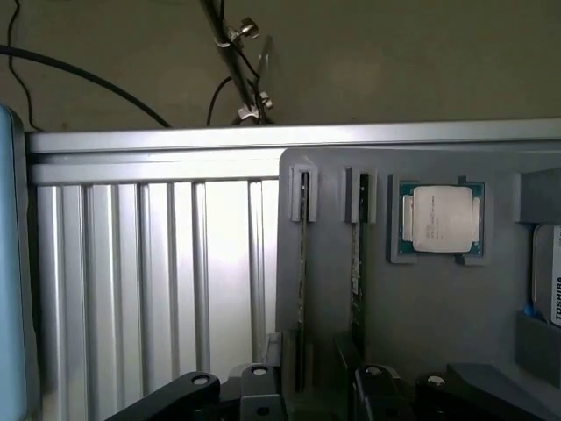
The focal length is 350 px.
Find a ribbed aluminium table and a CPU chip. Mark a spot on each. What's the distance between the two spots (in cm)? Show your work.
Ribbed aluminium table: at (150, 281), depth: about 24.7 cm
CPU chip: at (440, 220), depth: about 21.7 cm
Gap in the image plane: about 19.9 cm
Depth gap = 24.7 - 21.7 = 3.0 cm
Straight-line distance = sqrt(gap in the image plane^2 + depth gap^2) = sqrt(19.9^2 + 3.0^2) = 20.1 cm
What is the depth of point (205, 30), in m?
1.110
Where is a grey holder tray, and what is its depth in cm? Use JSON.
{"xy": [421, 352], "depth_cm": 23.1}
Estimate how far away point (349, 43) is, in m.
1.087
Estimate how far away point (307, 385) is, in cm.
21.3
